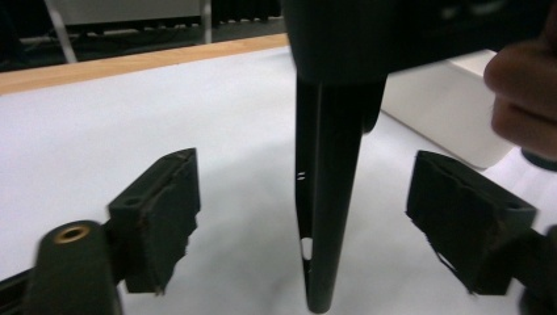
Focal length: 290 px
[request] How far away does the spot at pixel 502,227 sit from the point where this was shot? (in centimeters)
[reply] around 6.7 cm
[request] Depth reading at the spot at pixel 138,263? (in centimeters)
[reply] around 6.8 cm
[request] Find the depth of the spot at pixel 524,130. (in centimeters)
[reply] around 11.3 cm
